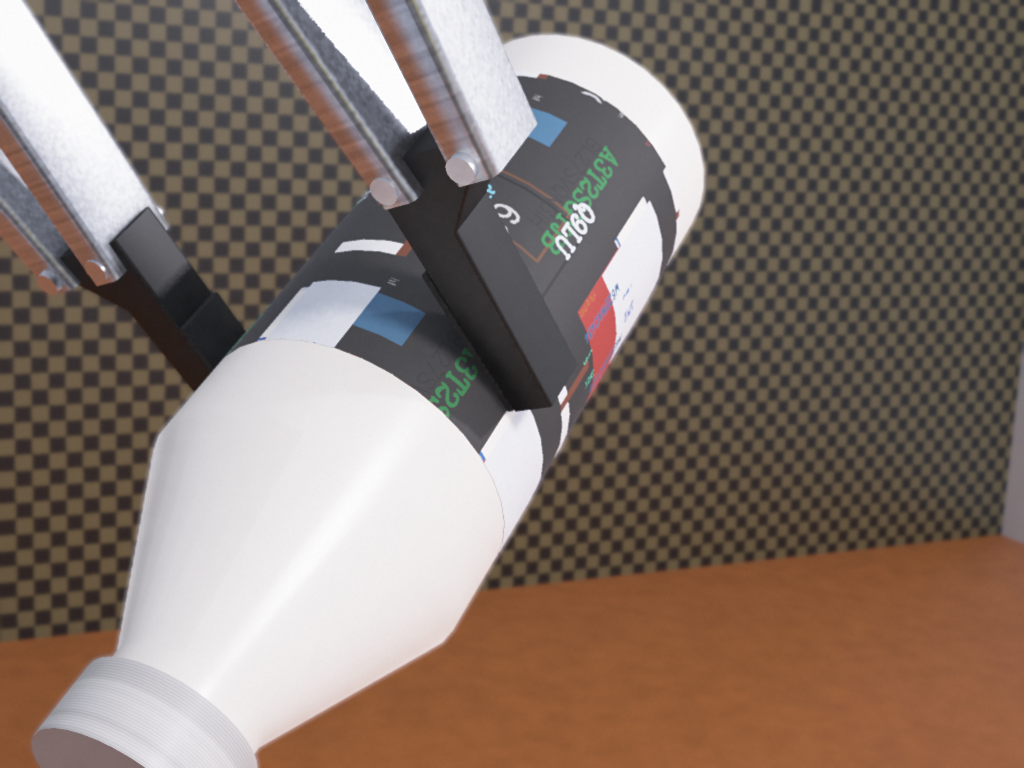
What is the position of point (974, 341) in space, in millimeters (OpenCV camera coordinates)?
(1238, -114, 3858)

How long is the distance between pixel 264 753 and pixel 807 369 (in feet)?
5.86

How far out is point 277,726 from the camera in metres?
0.22

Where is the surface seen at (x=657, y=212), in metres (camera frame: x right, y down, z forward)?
(0.029, -0.034, 0.284)

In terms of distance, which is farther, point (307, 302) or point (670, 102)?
point (670, 102)

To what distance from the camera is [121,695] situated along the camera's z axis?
0.661 ft

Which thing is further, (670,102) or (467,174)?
(670,102)

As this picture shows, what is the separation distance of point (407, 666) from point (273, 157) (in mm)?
1067

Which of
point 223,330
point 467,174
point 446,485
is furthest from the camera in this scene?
point 223,330

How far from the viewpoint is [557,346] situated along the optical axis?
23.6 cm

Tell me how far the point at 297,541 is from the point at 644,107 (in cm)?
12.3

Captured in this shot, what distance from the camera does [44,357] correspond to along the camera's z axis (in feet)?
9.28

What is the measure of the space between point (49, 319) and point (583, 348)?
2.72 m

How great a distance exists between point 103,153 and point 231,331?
0.131 ft

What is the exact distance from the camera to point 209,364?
26.7 cm

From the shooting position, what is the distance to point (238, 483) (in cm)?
21.7

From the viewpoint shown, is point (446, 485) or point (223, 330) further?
point (223, 330)

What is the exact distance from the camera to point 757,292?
3527 mm

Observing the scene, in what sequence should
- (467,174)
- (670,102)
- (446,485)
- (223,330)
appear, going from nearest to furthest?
(467,174)
(446,485)
(223,330)
(670,102)

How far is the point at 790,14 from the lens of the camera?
3418 mm

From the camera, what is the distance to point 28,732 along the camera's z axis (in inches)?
98.31

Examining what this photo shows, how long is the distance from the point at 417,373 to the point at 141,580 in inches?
2.09

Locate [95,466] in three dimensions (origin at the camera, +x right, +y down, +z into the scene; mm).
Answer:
(-841, 167, 2913)
